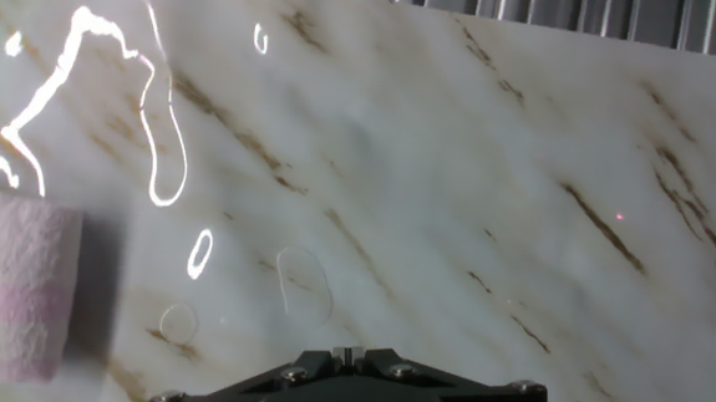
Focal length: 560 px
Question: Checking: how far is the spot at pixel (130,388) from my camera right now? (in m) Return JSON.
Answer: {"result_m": 0.410}

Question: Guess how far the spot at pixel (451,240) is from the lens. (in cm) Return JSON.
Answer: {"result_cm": 41.7}

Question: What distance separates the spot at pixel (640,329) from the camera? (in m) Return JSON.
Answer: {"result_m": 0.416}

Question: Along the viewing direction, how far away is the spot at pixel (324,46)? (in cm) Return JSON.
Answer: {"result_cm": 42.2}

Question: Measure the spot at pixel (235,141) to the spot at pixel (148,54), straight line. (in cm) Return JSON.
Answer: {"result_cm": 9.2}

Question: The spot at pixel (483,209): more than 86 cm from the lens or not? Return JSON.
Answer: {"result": false}

